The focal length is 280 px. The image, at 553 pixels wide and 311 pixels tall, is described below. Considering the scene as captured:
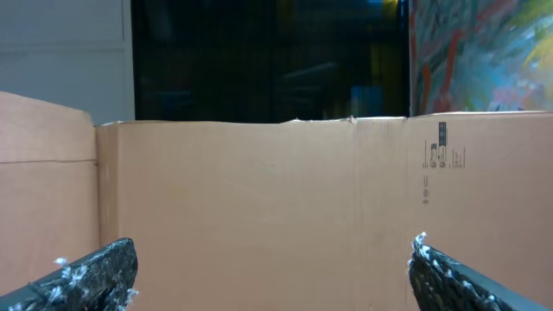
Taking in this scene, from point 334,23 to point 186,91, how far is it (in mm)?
1508

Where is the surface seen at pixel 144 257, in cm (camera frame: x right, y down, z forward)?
(-38.7, 29.6, 81.3)

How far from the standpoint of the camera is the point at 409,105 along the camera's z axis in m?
2.513

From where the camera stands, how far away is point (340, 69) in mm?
2562

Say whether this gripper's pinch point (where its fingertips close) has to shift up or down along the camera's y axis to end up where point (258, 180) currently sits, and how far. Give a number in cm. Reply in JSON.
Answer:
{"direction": "down", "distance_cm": 3.6}

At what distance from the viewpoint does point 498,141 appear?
29.84 inches

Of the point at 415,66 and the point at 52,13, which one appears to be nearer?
the point at 415,66

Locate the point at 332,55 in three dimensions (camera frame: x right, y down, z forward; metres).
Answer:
(0.499, -0.920, 2.561)

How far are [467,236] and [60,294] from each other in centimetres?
93.4

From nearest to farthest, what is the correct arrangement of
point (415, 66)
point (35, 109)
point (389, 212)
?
point (35, 109) < point (389, 212) < point (415, 66)

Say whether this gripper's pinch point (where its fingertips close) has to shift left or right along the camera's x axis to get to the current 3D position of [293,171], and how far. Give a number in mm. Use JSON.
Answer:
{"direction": "right", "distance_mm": 45}

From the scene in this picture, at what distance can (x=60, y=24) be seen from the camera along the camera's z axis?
259.4 cm

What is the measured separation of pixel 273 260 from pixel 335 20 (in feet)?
7.842

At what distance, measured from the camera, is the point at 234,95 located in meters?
2.621

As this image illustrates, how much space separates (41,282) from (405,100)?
2.808m

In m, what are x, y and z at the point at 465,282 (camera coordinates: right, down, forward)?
(0.046, 0.031, 0.068)

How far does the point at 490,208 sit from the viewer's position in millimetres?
766

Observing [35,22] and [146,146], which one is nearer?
[146,146]

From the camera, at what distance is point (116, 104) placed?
2611mm

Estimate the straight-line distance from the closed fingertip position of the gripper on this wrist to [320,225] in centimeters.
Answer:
72.3

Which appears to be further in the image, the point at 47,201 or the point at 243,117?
the point at 243,117

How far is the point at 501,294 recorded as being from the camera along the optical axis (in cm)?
6.1

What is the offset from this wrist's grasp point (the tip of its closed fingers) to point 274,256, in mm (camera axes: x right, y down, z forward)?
(-8, 249, 701)

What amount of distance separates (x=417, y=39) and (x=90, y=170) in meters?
2.493

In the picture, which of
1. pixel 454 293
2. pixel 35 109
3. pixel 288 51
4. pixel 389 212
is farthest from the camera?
pixel 288 51

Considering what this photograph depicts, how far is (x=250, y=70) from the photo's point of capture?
8.541ft

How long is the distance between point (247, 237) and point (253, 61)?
2117 millimetres
